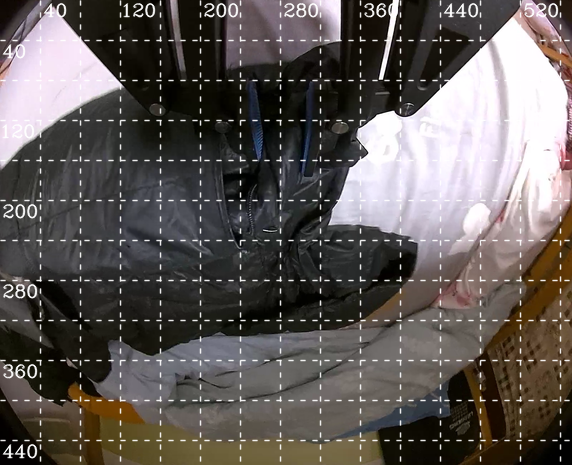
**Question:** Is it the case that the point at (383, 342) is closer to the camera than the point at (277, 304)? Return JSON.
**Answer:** {"estimate": false}

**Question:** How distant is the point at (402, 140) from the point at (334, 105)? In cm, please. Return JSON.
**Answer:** {"estimate_cm": 15.2}

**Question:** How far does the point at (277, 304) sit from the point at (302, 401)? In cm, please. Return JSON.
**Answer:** {"estimate_cm": 35.9}

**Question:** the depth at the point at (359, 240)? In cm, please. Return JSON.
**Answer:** {"estimate_cm": 22.8}

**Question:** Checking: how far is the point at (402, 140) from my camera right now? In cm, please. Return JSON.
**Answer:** {"estimate_cm": 18.2}

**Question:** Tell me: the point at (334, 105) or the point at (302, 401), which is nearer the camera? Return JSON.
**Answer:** {"estimate": "point at (334, 105)"}

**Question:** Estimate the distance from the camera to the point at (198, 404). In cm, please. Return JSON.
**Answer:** {"estimate_cm": 47.1}

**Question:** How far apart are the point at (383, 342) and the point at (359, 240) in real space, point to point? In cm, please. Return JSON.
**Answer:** {"estimate_cm": 41.1}

